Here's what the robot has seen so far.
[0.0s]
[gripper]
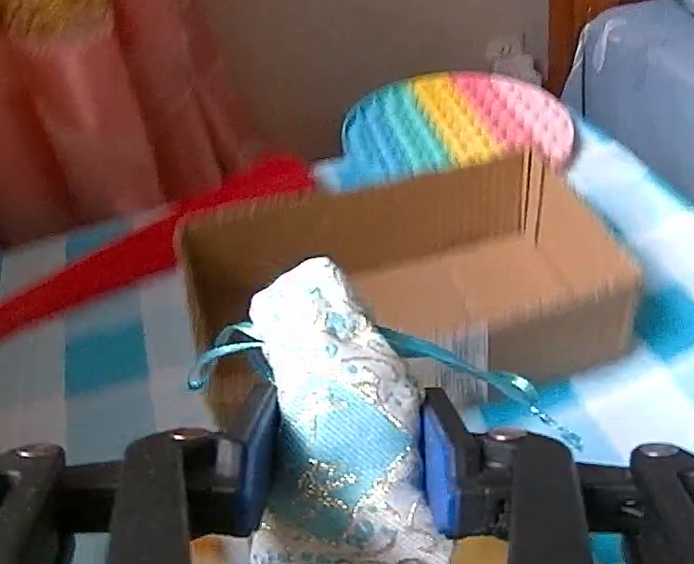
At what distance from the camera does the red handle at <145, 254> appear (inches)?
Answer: 19.1in
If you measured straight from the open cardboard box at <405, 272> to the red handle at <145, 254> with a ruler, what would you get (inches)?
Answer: 7.3in
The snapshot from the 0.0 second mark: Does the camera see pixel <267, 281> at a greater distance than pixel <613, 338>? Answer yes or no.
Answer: Yes
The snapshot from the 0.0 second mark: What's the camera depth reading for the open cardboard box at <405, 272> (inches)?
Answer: 17.8in
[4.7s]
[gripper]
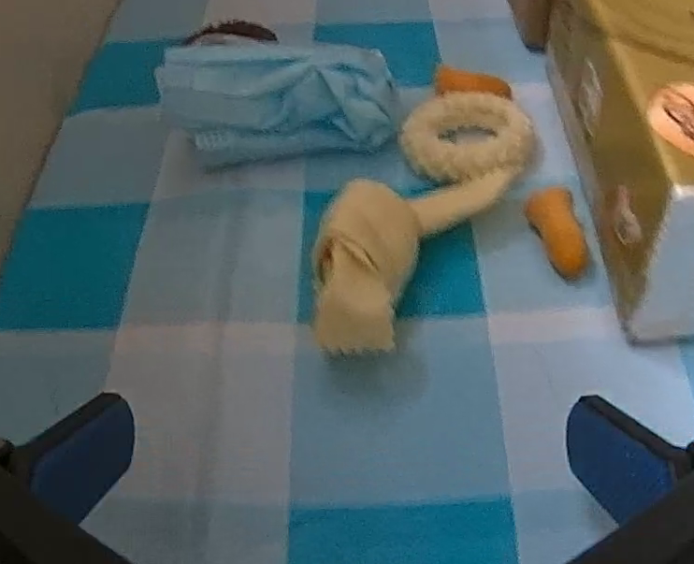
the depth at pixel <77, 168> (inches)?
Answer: 10.3in
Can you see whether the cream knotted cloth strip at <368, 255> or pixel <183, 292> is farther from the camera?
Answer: Pixel <183, 292>
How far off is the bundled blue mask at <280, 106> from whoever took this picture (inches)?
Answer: 9.3in
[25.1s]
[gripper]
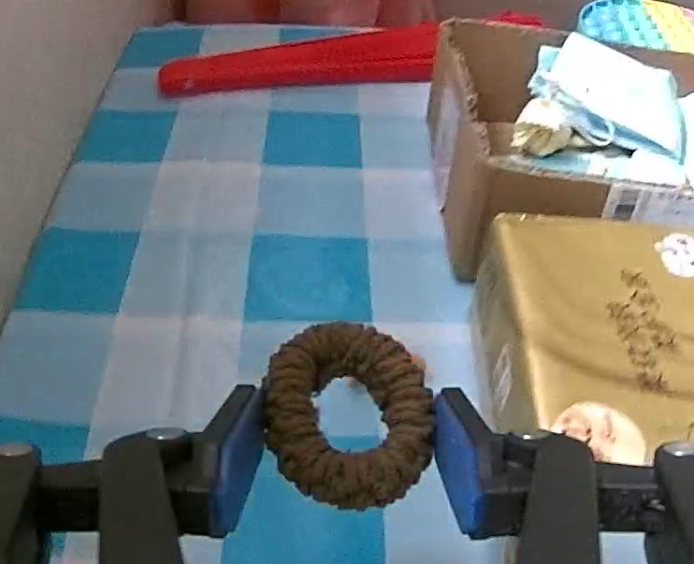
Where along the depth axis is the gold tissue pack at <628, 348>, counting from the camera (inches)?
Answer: 8.5in
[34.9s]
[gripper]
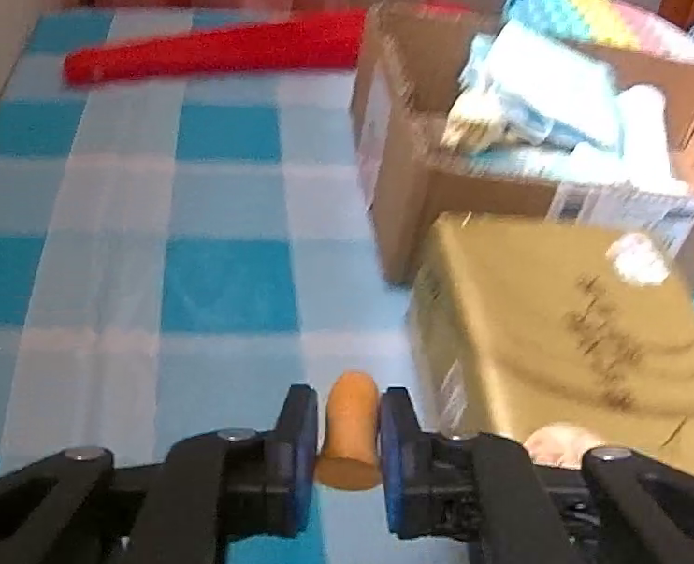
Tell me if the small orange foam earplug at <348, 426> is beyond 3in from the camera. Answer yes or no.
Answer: Yes
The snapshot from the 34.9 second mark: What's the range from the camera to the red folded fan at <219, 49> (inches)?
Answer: 16.1in
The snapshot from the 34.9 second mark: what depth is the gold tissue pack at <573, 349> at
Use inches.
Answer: 8.1in
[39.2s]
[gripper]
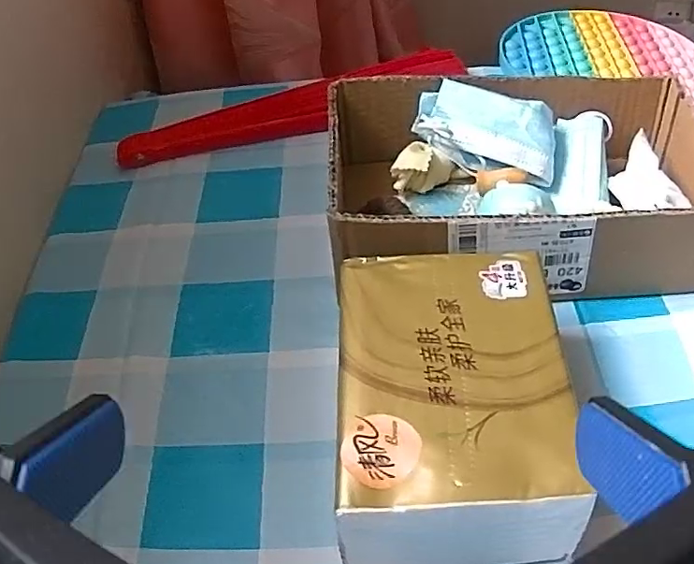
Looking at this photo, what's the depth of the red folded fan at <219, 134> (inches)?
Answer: 20.1in
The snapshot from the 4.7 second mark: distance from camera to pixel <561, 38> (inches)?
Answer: 9.5in
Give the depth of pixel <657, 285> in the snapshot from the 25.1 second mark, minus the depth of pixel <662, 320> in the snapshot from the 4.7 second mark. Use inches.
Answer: 2.2in
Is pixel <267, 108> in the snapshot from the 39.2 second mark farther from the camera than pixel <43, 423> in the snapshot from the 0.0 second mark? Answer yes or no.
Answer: Yes
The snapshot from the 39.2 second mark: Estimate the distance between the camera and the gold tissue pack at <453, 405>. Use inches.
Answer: 10.4in
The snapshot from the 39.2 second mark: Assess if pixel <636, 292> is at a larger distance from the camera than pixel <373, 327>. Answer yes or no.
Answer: Yes
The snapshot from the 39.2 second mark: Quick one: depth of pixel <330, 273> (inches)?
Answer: 16.2in
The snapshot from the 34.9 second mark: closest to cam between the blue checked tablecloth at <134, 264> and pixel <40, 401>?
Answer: Pixel <40, 401>
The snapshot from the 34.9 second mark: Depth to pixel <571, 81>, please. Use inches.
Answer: 13.1in
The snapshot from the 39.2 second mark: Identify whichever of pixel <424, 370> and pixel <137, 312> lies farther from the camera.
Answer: Pixel <137, 312>
